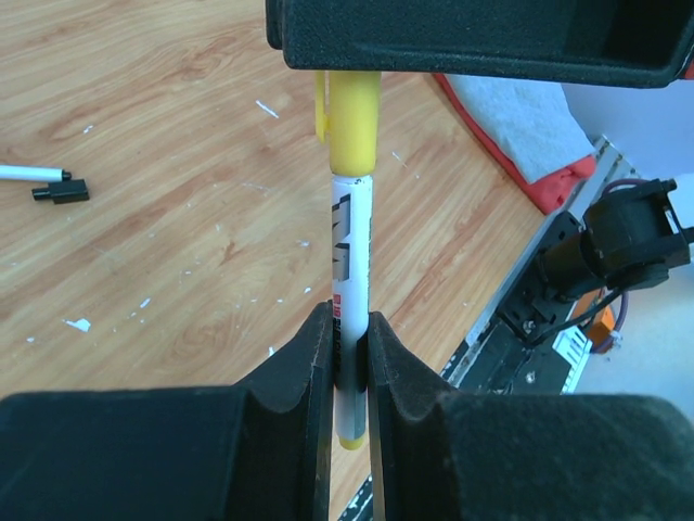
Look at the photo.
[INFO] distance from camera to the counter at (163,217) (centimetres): 33.4
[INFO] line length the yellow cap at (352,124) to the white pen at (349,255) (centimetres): 3.3
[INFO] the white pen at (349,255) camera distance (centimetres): 10.8
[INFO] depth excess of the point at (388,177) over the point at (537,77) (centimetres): 36.1
